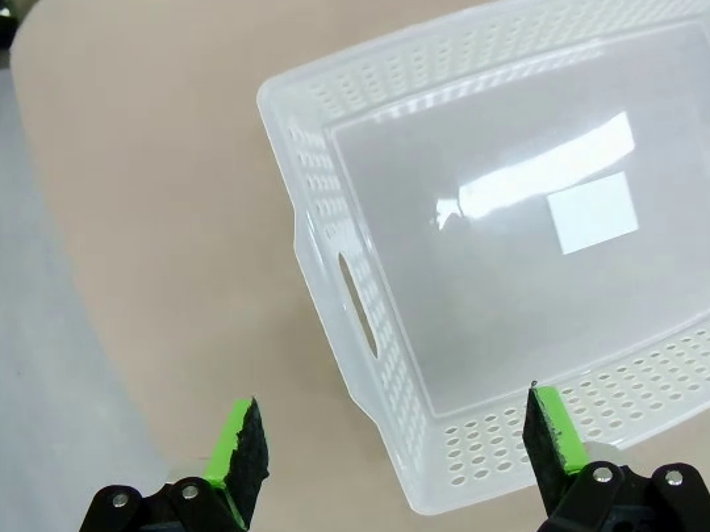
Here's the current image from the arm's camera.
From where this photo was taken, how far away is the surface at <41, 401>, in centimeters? 135.0 centimeters
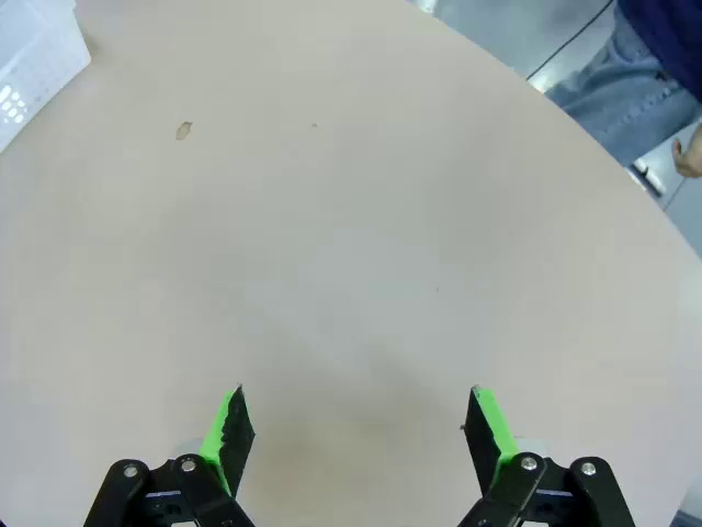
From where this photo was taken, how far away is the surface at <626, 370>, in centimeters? 27.9 centimeters
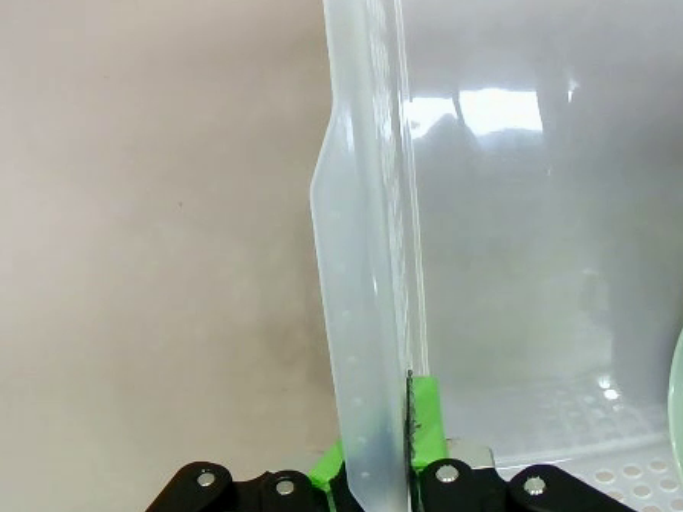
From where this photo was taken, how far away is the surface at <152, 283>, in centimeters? 19.7 centimeters
